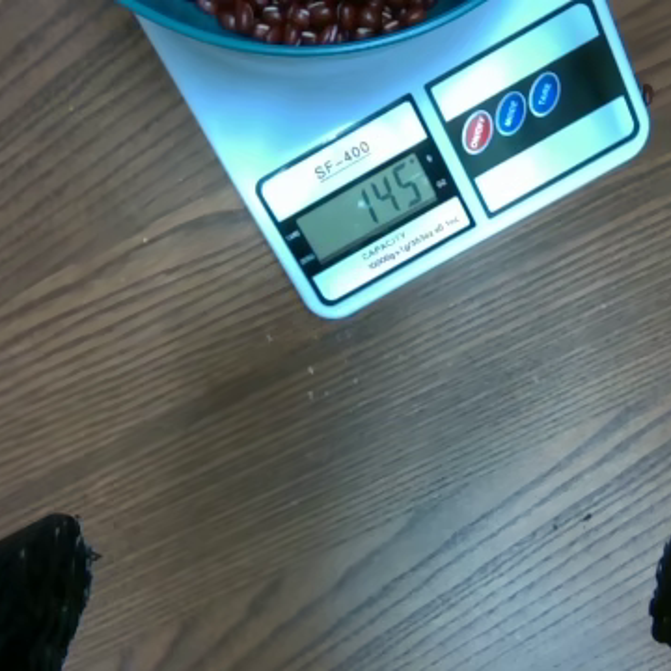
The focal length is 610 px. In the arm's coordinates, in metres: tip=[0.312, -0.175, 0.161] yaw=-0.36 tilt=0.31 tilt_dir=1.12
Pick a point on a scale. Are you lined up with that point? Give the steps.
Scale: at (396, 148)
Where the gripper would land: (372, 358)
Error right in the image ≈ 0.008 m
Error up in the image ≈ 0.084 m
Image right, in the arm's axes = (cos(yaw), sin(yaw)) = (cos(-0.36), sin(-0.36)) = (0.936, -0.352)
Image up, in the arm's axes = (-sin(yaw), cos(yaw)) = (0.352, 0.936)
Move = error right * image right + error up * image up = 0.008 * (0.936, -0.352) + 0.084 * (0.352, 0.936) = (0.037, 0.076) m
Goal = tip + move = (0.312, -0.175) + (0.037, 0.076) = (0.349, -0.099) m
Distance to move = sqrt(0.037^2 + 0.076^2) = 0.085 m
Lined up (within 0.02 m)? 0.085 >= 0.02, so no
